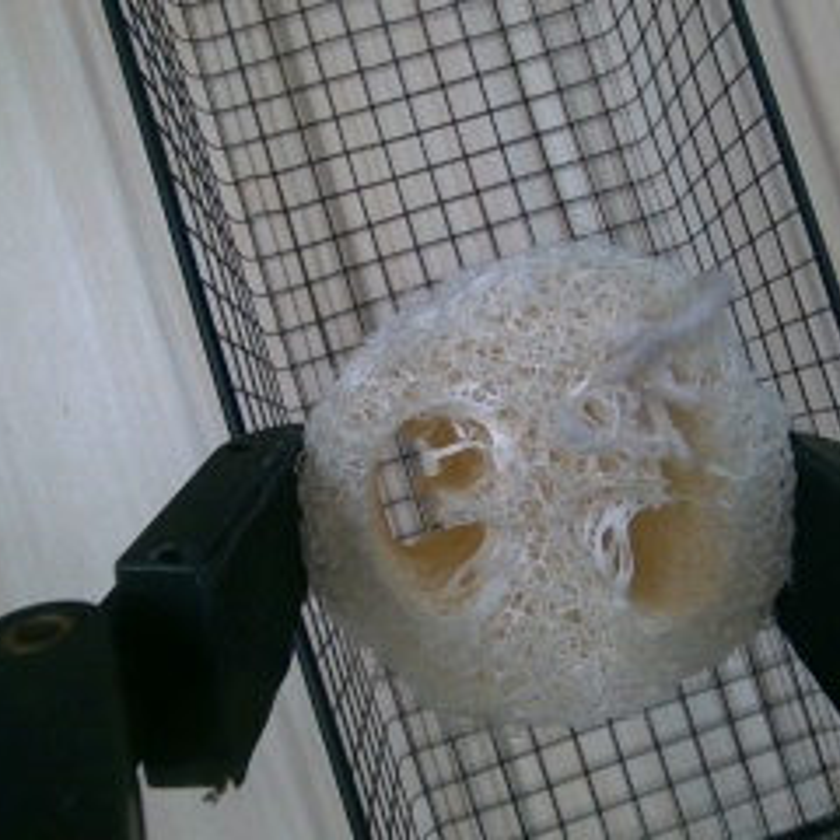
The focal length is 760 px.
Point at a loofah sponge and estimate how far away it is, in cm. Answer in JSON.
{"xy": [547, 463], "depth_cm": 8.3}
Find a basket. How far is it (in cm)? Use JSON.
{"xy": [393, 138], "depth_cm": 26.0}
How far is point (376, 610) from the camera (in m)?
0.088
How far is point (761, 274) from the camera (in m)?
0.261
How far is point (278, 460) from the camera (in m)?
0.087
